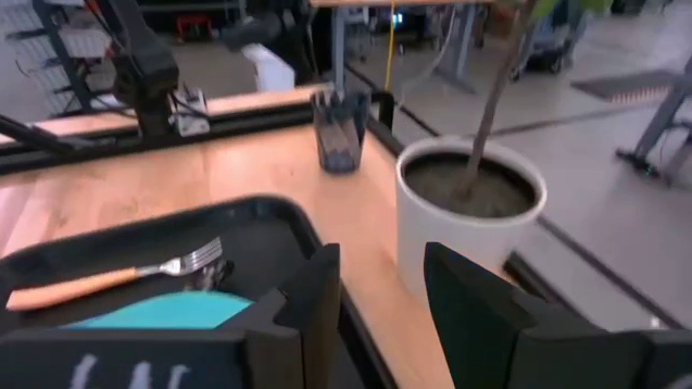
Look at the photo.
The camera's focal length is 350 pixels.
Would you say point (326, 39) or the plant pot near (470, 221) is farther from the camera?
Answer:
point (326, 39)
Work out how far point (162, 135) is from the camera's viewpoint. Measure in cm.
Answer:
58.7 centimetres
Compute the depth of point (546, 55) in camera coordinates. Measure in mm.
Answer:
3316 millimetres
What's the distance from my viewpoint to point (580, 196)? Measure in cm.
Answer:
191.3 centimetres
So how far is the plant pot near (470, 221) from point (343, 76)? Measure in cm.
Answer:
287.4 centimetres
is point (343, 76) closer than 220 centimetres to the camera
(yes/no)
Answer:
no
